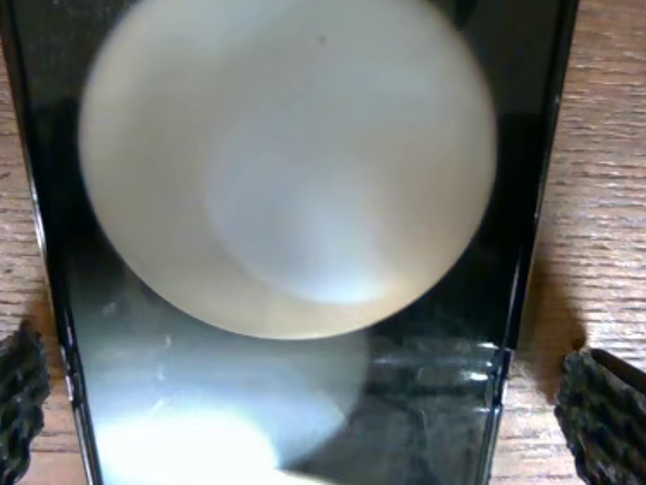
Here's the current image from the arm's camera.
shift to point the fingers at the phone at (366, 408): 0.4 in to the right / 0.3 in down
